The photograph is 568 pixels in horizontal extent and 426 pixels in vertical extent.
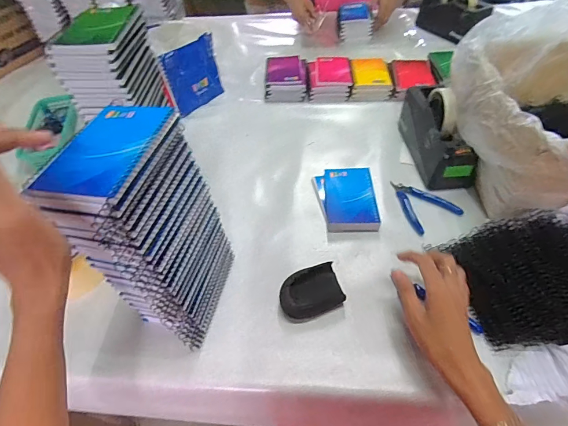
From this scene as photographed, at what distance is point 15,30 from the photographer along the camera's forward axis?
2.960 feet

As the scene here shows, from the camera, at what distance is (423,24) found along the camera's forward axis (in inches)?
39.90

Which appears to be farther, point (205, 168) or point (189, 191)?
point (205, 168)

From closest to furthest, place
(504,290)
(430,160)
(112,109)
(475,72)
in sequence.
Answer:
1. (112,109)
2. (504,290)
3. (475,72)
4. (430,160)

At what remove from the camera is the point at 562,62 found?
57.9 centimetres

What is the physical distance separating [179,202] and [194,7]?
2139mm

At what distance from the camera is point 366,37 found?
0.98 meters

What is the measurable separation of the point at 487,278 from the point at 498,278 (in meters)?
0.01

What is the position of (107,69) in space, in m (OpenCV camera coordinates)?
(-0.223, -0.180, 0.445)

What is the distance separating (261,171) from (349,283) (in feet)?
0.97

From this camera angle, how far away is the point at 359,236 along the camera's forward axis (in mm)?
564

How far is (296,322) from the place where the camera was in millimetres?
471

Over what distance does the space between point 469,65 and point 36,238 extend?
0.61 meters

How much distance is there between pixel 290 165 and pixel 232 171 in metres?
0.12

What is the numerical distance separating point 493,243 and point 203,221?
0.39 m

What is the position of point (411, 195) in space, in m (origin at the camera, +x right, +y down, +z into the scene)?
(0.215, -0.029, 0.605)

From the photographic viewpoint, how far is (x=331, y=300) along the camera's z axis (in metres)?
0.49

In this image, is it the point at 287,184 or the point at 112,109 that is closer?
the point at 112,109

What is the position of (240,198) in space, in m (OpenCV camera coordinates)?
(-0.078, -0.025, 0.634)

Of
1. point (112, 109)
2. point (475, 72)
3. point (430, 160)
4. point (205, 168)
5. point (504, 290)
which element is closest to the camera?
point (112, 109)

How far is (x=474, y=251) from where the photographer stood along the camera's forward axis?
1.620 feet

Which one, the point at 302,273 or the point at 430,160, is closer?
the point at 302,273

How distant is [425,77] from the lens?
2.569 feet
